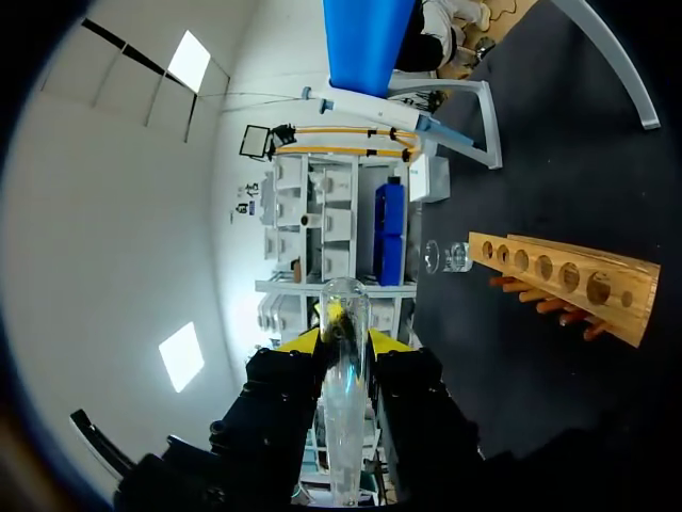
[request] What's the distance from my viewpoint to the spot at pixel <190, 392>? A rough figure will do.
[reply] 67in
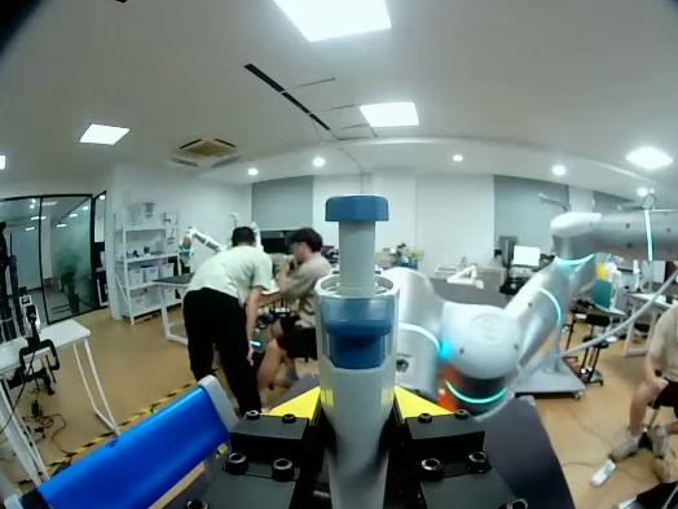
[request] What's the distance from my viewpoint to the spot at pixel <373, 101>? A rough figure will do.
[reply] 102in
